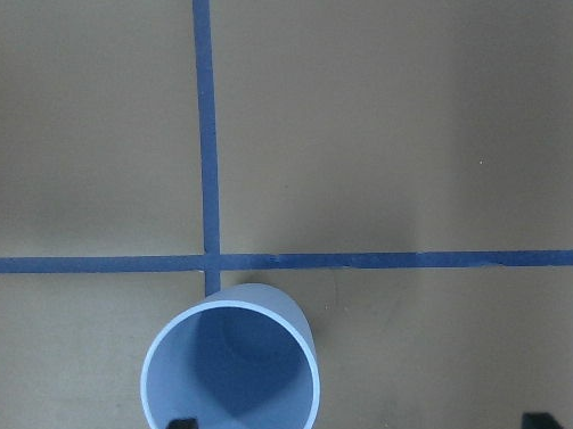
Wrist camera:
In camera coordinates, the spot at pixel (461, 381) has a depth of 32.1 cm.
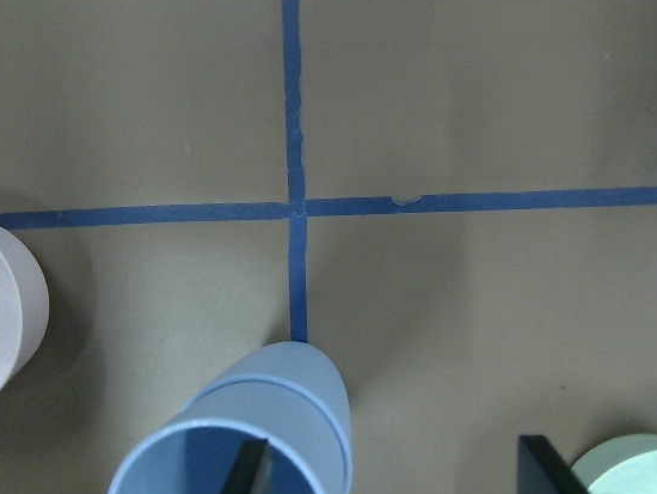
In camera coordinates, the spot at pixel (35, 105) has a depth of 32.6 cm.
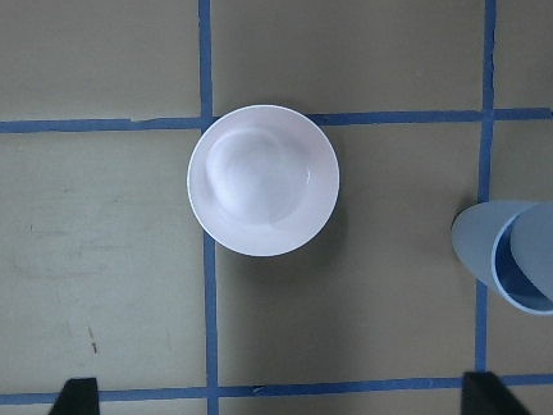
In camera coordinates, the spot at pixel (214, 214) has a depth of 50.1 cm.
